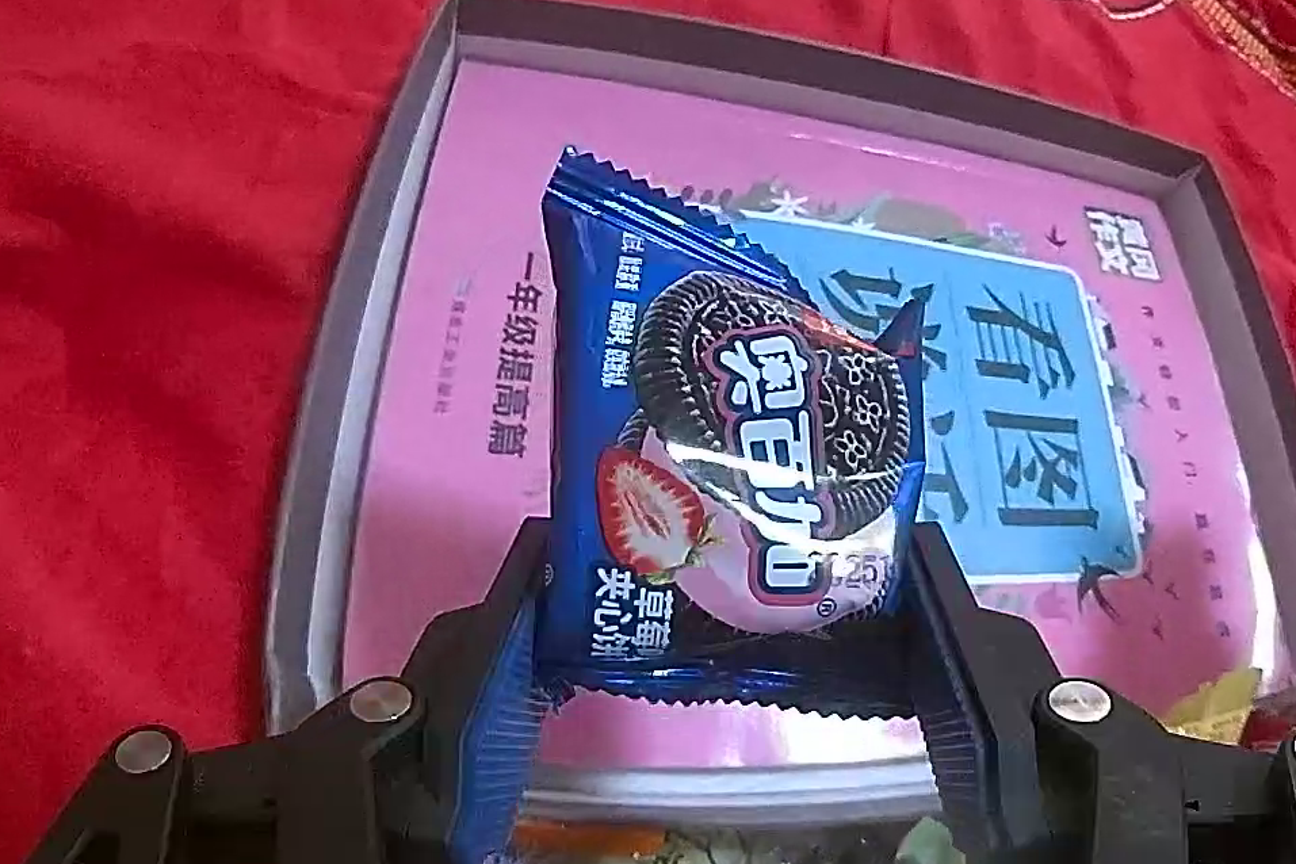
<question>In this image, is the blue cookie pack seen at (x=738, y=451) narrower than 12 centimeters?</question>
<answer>Yes.</answer>
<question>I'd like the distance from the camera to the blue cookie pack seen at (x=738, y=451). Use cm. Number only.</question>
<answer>10.7</answer>
